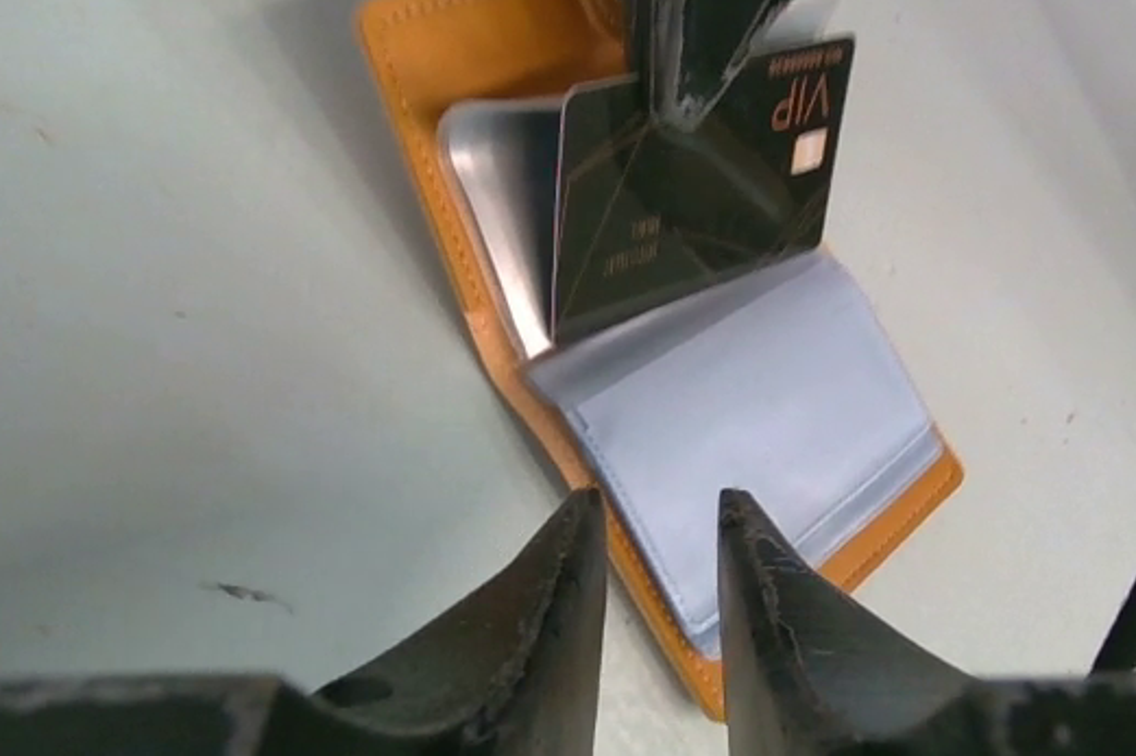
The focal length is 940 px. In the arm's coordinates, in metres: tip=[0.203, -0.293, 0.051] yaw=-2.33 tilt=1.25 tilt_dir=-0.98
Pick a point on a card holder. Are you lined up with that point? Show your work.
Card holder: pixel (500, 33)
Where the gripper would land if it went straight down: (533, 544)
Gap right in the picture ≈ -0.024 m
Gap up in the picture ≈ 0.093 m
Picture right, in the arm's axes = (cos(yaw), sin(yaw)) = (cos(-2.33), sin(-2.33)) = (-0.688, -0.725)
Picture up, in the arm's axes = (-sin(yaw), cos(yaw)) = (0.725, -0.688)
Move = gap right × picture right + gap up × picture up = -0.024 × (-0.688, -0.725) + 0.093 × (0.725, -0.688) = (0.084, -0.047) m
Target = tip + move = (0.203, -0.293) + (0.084, -0.047) = (0.287, -0.340) m
Length of the move = √(0.084² + (-0.047)²) = 0.096 m
Lined up (within 0.02 m)? 0.096 ≥ 0.02, so no
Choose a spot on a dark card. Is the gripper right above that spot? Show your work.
Dark card: pixel (687, 208)
Where the gripper would land if it went straight down: (533, 544)
Gap right in the picture ≈ 0.020 m
Gap up in the picture ≈ 0.070 m
Picture right, in the arm's axes = (cos(yaw), sin(yaw)) = (cos(-2.33), sin(-2.33)) = (-0.688, -0.725)
Picture up, in the arm's axes = (-sin(yaw), cos(yaw)) = (0.725, -0.688)
Move = gap right × picture right + gap up × picture up = 0.020 × (-0.688, -0.725) + 0.070 × (0.725, -0.688) = (0.037, -0.063) m
Target = tip + move = (0.203, -0.293) + (0.037, -0.063) = (0.240, -0.356) m
Length of the move = √(0.037² + (-0.063)²) = 0.073 m
Lined up (within 0.02 m)? 0.073 ≥ 0.02, so no
